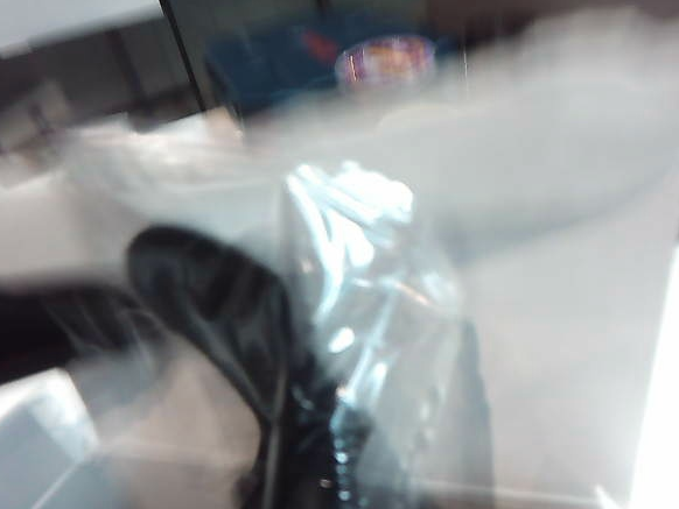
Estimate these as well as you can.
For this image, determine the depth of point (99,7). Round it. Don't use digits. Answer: two hundred fourteen centimetres
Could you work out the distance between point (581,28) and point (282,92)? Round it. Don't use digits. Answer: thirty-two centimetres
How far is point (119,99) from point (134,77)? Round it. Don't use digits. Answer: twelve centimetres
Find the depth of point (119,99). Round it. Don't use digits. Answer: two hundred forty centimetres
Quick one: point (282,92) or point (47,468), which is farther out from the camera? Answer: point (282,92)
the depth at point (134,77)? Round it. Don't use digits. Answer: two hundred thirty-seven centimetres
